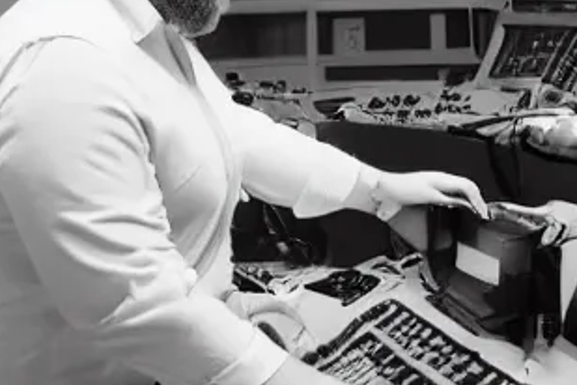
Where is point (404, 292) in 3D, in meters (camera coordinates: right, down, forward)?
(0.19, 0.16, 1.50)

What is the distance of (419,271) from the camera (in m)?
1.58

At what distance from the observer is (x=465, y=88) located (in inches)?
128

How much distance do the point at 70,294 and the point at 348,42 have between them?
2885mm

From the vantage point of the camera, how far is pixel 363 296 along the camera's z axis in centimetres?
152

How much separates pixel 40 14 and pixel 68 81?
0.14m

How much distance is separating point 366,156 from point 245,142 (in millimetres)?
1582

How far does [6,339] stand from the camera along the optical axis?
43.8 inches

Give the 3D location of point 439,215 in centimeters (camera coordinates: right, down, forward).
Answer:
(23, 4, 143)

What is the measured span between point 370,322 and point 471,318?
150 mm

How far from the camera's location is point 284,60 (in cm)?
378

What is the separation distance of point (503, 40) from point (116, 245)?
264 centimetres

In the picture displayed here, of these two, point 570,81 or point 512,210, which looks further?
point 570,81

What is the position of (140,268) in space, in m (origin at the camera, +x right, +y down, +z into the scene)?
(-0.15, 0.07, 0.94)

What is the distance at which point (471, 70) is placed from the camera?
360cm

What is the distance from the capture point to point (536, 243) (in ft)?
4.27

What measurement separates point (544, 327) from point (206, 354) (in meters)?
0.59

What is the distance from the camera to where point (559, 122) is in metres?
1.67

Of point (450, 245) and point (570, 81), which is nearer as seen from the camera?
point (450, 245)

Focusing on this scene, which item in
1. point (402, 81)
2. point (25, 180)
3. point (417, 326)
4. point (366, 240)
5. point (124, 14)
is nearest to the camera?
point (25, 180)

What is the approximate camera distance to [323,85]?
146 inches

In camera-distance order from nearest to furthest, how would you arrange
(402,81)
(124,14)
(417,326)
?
(124,14), (417,326), (402,81)

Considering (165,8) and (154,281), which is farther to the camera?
(165,8)
